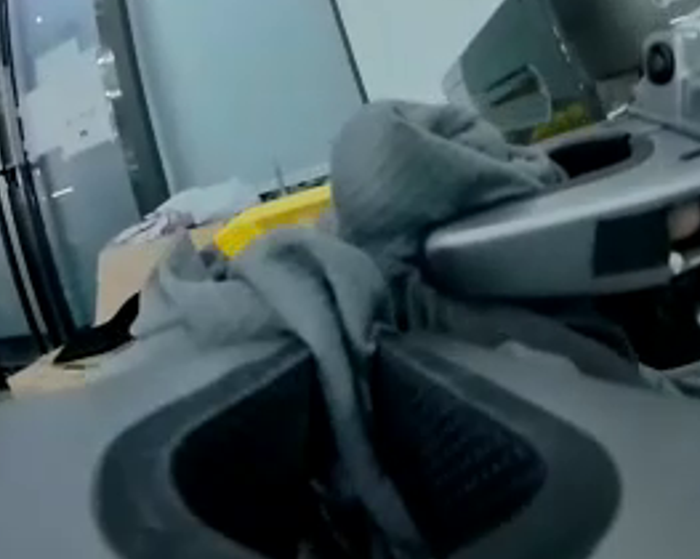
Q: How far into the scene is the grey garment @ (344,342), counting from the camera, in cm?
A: 11.1
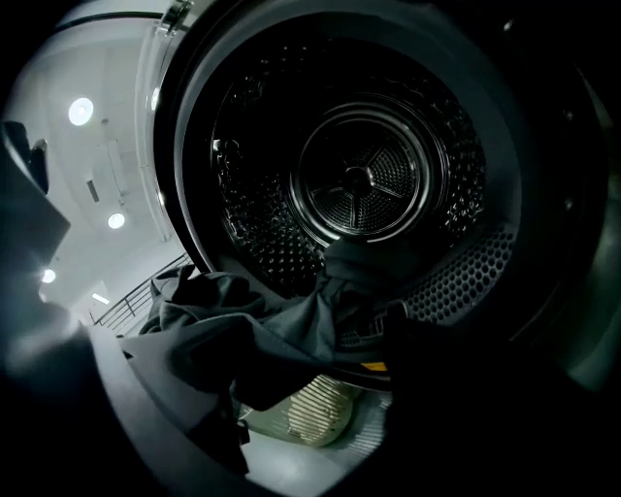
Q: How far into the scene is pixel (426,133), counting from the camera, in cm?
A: 27.8
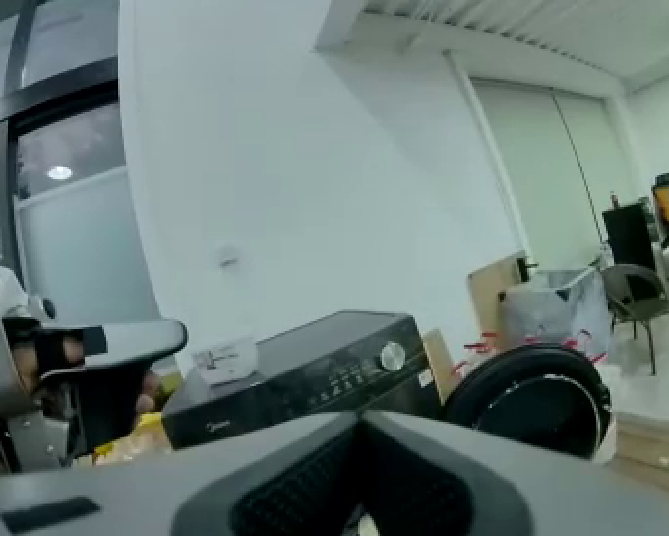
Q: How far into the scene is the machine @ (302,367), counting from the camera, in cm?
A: 57.4
